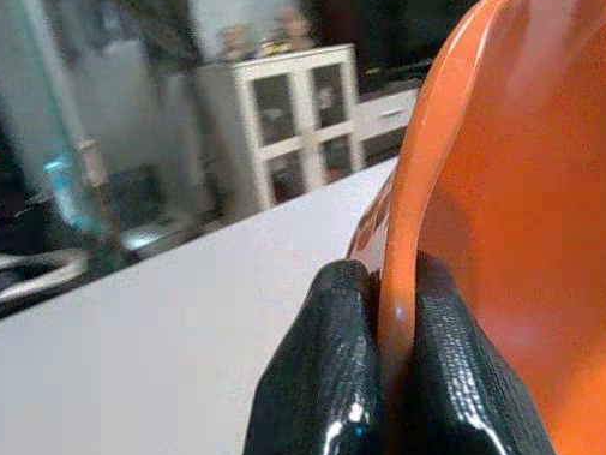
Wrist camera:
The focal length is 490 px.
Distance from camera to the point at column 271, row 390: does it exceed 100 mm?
no
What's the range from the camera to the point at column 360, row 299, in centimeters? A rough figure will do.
The point at column 360, row 299 sits about 7 cm away.
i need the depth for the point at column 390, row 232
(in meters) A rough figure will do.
The camera is 0.07 m from the point at column 390, row 232.
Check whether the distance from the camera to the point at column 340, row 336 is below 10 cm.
yes
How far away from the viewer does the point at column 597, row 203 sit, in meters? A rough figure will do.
Roughly 0.18 m.
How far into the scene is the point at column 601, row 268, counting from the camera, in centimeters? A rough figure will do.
19 cm, roughly.
